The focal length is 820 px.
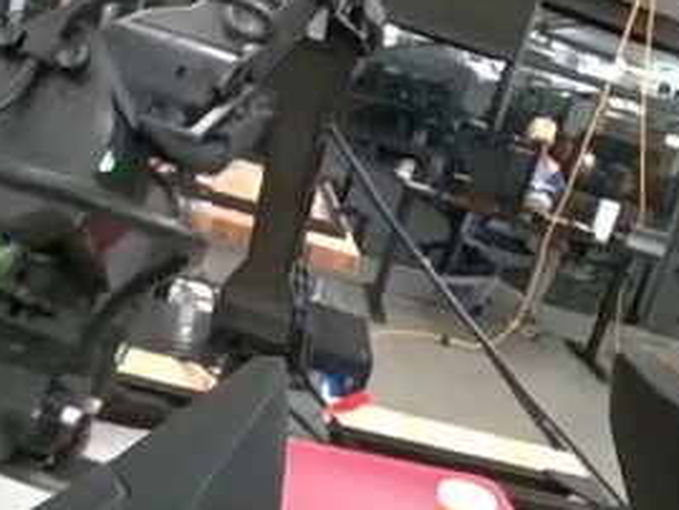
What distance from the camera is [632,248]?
429.1cm

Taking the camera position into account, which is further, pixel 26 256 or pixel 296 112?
pixel 296 112

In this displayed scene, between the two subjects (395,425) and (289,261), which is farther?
(395,425)

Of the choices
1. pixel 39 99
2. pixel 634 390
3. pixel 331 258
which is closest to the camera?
pixel 634 390

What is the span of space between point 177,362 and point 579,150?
4.175m

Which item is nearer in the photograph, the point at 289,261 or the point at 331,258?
the point at 289,261

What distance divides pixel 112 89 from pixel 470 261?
437.7 centimetres

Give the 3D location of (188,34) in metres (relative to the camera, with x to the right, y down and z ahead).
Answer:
(-0.066, -0.097, 0.366)

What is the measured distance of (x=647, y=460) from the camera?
0.092 m

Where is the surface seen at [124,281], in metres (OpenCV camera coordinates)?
(-0.084, 0.011, 0.331)

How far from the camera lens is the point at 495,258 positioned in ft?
14.996

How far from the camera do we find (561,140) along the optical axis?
465.0cm

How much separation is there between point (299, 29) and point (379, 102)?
4.125 metres

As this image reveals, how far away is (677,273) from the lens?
16.309 ft

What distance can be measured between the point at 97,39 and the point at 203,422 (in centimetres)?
23.5

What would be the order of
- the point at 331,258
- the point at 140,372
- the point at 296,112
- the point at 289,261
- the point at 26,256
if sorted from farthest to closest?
1. the point at 331,258
2. the point at 140,372
3. the point at 289,261
4. the point at 296,112
5. the point at 26,256

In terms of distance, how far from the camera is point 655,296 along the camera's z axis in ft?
16.367

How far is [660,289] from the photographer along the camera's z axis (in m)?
4.977

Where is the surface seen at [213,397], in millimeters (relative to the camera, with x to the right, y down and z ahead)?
(-14, 16, 93)

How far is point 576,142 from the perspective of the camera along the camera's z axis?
4665mm

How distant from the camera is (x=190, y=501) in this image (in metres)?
0.070

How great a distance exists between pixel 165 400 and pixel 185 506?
706 mm

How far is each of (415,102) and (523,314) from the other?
1.332 m
